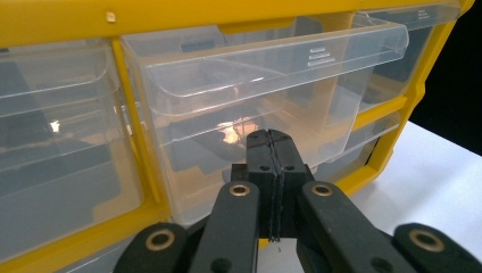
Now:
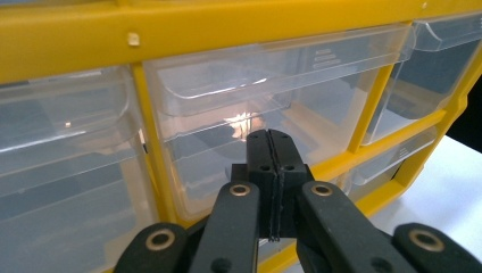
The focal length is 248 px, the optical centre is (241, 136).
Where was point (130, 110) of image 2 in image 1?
[109, 73]
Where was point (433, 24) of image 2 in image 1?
[374, 14]
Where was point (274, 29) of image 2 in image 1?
[227, 13]
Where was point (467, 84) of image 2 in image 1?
[423, 72]
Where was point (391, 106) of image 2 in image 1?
[351, 90]
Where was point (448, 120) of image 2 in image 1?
[409, 105]
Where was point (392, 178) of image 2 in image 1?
[366, 163]
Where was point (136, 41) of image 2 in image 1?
[113, 18]
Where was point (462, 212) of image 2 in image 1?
[430, 192]
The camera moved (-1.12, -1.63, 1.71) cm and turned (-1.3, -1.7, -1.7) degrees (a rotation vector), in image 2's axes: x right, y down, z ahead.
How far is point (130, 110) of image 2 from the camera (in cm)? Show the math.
Match in image 1: (109, 73)
Lens distortion: small
Corrected for the turn = (109, 73) rotated by (1.3, 1.7, 1.7) degrees = (120, 64)
Parallax in y = 64 - 110 = -46 px
Pixels from centre = 64 - 136 = -72 px
Depth = (focal length × move down - pixels from centre × move ahead) / parallax = (248 × (-1.63) - (-72) × 1.71) / (-46) = (-404.24 - (-123.12)) / (-46) = -281.12 / (-46) = 6.1 cm
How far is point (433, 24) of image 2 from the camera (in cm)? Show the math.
Match in image 1: (374, 14)
Lens distortion: small
Corrected for the turn = (374, 14) rotated by (1.3, 1.7, 1.7) degrees = (389, 9)
Parallax in x = 389 - 433 = -44 px
Pixels from centre = 389 - 241 = 148 px
Depth = (focal length × move right - pixels from centre × move ahead) / parallax = (248 × (-1.12) - 148 × 1.71) / (-44) = (-277.76 - 253.08) / (-44) = -530.84 / (-44) = 12.1 cm
